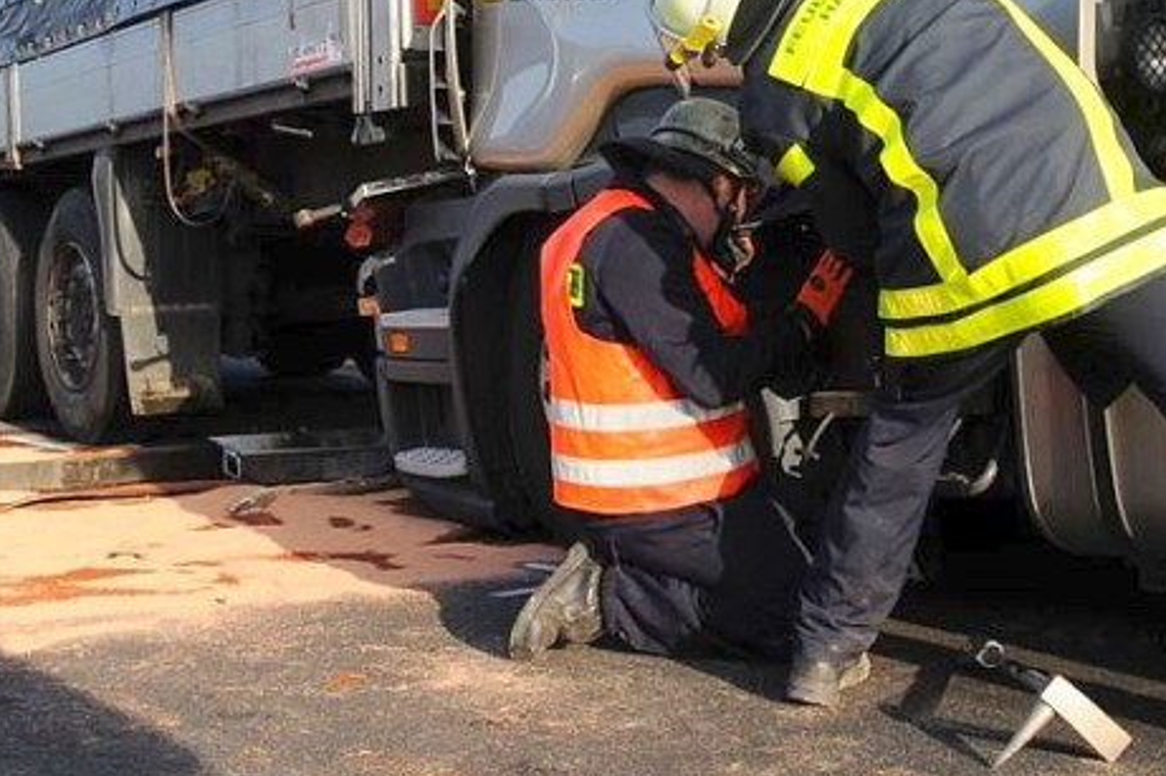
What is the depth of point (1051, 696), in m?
3.24
